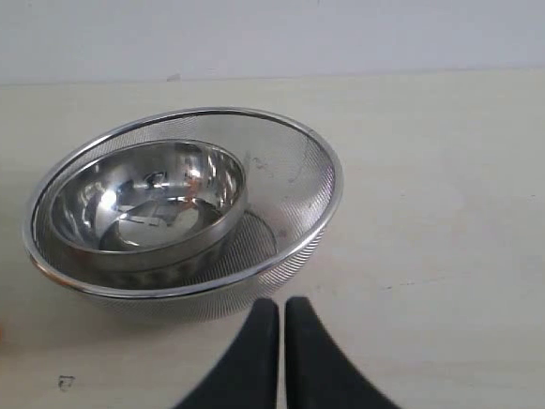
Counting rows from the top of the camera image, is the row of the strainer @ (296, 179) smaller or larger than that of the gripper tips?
Smaller.

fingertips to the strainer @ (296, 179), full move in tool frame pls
1.1 cm right; 3.1 cm down; 23.3 cm forward.

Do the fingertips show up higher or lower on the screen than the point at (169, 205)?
Lower.

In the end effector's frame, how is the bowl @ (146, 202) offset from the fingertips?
9.8 cm left; 4.2 cm down; 21.5 cm forward.

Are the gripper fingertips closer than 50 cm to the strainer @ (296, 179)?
Yes.

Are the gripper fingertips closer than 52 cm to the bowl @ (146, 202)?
Yes.

